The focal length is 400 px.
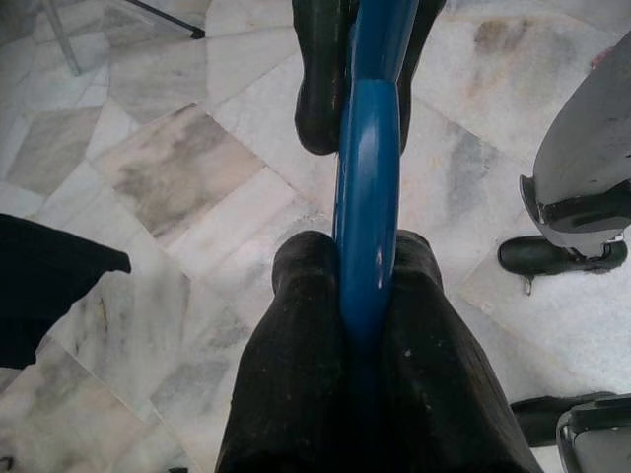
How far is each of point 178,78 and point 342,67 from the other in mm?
1059

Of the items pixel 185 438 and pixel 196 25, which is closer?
pixel 185 438

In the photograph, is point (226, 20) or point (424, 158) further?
point (226, 20)

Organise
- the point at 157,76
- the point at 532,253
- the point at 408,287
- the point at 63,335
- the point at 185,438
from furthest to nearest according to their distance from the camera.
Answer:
the point at 157,76, the point at 63,335, the point at 185,438, the point at 532,253, the point at 408,287

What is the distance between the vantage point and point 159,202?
938 mm

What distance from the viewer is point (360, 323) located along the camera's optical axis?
69 mm

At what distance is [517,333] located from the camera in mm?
649

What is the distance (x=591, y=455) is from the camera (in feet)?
0.964

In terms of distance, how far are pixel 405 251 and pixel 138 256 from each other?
93.4cm

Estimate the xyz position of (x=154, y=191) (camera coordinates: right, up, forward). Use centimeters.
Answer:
(-39.1, 11.8, 94.9)

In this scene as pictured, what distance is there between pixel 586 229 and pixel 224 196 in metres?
0.707

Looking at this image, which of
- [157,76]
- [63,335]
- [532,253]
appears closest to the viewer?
[532,253]

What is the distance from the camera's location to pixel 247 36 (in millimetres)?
999

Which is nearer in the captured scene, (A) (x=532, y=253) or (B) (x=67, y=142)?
(A) (x=532, y=253)

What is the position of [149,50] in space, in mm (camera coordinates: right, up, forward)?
(-459, 519, 1074)

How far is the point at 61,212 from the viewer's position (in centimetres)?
101.4

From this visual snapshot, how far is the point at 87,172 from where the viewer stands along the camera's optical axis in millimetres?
1024

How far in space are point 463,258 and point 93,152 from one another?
94.9 centimetres

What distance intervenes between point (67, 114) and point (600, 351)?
1337 millimetres

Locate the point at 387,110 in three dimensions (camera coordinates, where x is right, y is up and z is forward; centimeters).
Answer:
(1.3, 2.4, 7.3)

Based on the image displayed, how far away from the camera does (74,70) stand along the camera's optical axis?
1.130m

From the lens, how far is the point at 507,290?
26.51 inches

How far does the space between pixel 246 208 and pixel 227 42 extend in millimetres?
465
